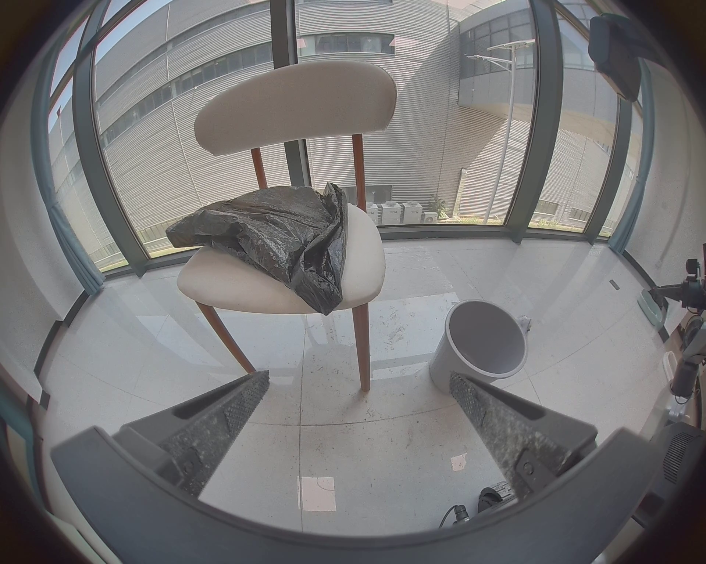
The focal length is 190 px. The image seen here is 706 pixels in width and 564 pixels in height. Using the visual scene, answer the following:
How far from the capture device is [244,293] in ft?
0.816

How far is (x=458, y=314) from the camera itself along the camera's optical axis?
0.483 m

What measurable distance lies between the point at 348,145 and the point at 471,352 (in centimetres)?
103.5

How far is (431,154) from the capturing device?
2.896 ft

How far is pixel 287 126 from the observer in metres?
0.343

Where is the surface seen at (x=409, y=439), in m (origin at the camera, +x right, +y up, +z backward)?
(0.156, -0.430, -0.421)

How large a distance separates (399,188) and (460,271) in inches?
22.38

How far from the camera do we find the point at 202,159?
73.6cm

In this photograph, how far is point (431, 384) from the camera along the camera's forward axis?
0.533 meters

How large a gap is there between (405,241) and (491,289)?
559 mm

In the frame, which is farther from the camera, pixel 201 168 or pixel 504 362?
pixel 201 168

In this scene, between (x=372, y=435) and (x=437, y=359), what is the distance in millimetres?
276

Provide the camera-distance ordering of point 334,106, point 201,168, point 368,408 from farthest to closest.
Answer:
point 201,168
point 368,408
point 334,106

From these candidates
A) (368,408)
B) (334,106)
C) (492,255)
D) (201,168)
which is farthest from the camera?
(492,255)

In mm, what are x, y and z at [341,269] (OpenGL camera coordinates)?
(-15, 18, -252)

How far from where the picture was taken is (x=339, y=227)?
0.304m

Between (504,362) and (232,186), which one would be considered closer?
(504,362)

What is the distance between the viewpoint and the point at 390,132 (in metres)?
0.803

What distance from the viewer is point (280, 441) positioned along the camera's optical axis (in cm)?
41.8

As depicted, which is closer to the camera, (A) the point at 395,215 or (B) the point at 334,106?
(B) the point at 334,106

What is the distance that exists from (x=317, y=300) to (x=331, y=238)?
10.6 cm

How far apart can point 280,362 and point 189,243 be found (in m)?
0.473

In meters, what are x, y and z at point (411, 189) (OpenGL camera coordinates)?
(0.342, 0.541, -1.019)
